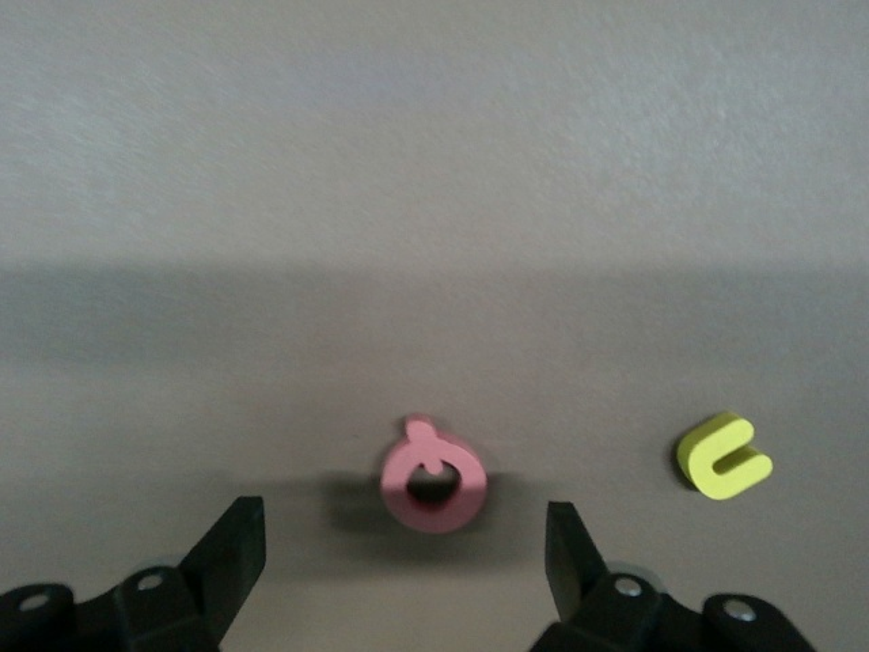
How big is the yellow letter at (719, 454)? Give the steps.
Actual size ≈ 2.5 cm
Endpoints: (701, 422), (742, 492)
Size in the image = √((742 − 701)² + (492 − 422)²) = 81 px
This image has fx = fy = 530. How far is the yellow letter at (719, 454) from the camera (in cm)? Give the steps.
Depth = focal length × actual size / size in the image = 530 × 2.5 / 81 = 16.4 cm
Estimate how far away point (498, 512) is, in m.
0.175
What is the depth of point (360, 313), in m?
0.160
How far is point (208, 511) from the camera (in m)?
0.172
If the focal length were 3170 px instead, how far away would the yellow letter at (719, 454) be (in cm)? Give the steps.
Depth = focal length × actual size / size in the image = 3170 × 2.5 / 81 = 97.8 cm
